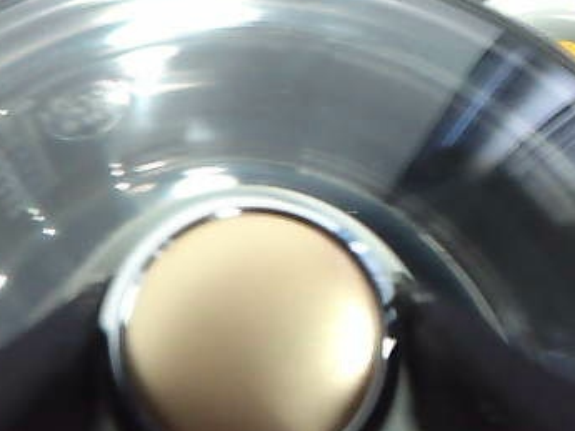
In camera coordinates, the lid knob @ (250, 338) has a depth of 0.11 m.
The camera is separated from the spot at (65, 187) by 0.22 m.
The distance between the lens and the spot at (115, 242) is 0.23 m.
